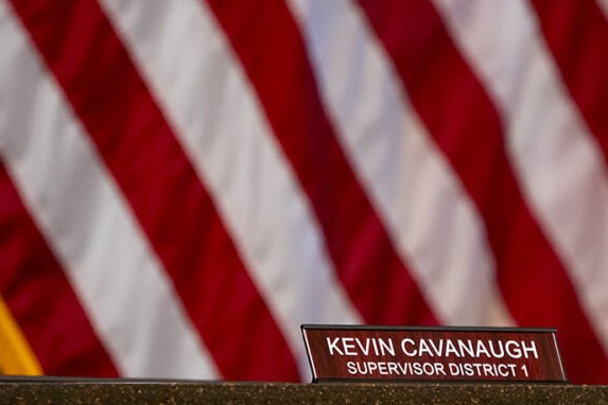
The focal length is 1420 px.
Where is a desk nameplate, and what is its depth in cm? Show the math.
Position in the image: (434, 353)
Endpoints: (307, 351), (559, 355)
Apparent size = √((559 - 307)² + (355 - 351)²) = 252 px
True size ≈ 25.0 cm
Distance = focal length × true size / apparent size = 1420 × 25.0 / 252 = 140.9 cm
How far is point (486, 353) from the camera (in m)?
1.42
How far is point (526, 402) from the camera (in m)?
1.32
